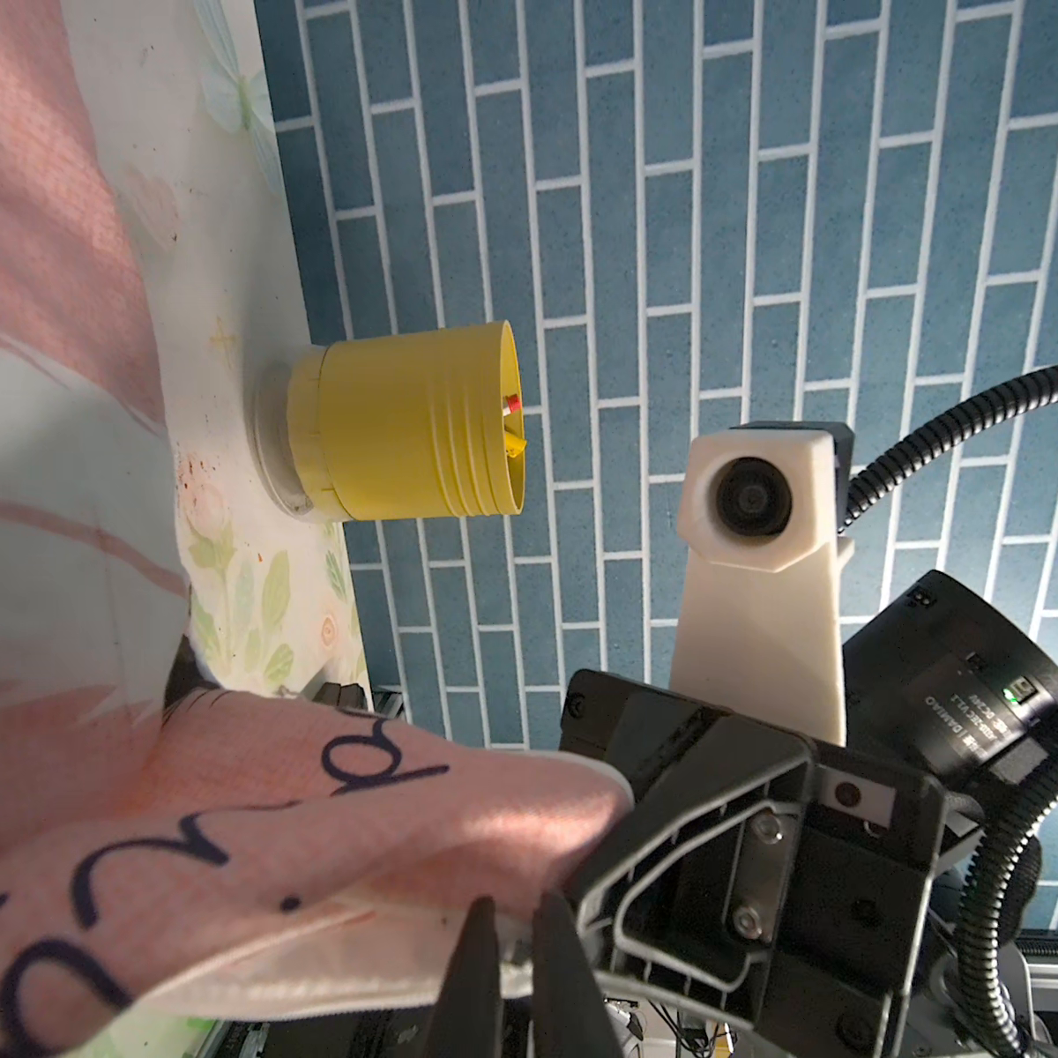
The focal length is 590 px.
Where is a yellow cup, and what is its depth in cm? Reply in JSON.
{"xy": [404, 428], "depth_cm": 34.3}
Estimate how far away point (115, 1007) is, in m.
0.072
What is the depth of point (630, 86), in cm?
41.9
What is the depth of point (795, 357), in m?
0.459
